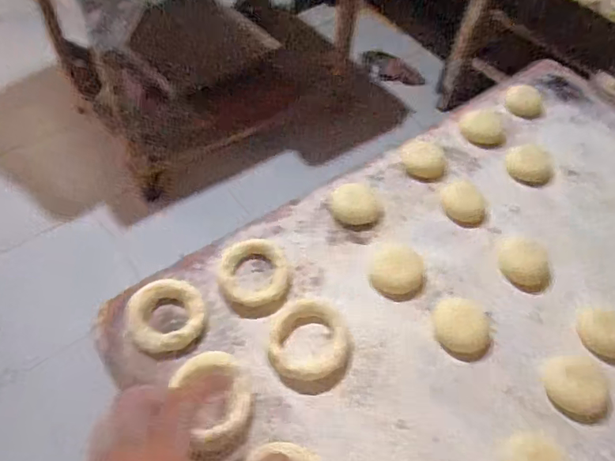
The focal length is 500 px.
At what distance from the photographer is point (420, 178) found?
500 mm

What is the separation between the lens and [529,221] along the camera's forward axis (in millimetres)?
477

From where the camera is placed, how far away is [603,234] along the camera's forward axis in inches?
18.44

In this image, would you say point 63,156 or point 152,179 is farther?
point 63,156

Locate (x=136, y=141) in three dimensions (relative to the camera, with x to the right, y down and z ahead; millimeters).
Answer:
(-536, -279, 1569)

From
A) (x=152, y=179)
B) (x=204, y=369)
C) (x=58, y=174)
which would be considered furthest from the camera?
(x=58, y=174)

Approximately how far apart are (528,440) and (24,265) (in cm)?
146.2

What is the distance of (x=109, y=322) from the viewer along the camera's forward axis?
391 millimetres

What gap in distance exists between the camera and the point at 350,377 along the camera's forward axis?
15.06 inches

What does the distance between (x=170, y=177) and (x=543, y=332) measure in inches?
55.27

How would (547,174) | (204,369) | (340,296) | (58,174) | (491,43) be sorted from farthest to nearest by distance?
1. (58,174)
2. (491,43)
3. (547,174)
4. (340,296)
5. (204,369)

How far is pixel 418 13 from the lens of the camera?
80.62 inches

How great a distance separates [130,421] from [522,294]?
0.326m

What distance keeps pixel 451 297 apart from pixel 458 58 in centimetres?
167.2

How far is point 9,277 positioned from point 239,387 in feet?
4.296

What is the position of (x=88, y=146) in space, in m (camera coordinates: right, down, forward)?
(-0.873, -0.336, 1.999)

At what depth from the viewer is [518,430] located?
1.201ft

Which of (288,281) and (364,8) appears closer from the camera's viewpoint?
(288,281)

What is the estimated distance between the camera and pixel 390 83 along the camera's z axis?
2267 millimetres

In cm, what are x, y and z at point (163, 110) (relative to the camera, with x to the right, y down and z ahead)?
(-45.4, -37.7, 157.7)

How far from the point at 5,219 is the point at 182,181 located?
63.3cm

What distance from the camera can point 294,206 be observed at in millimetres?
470
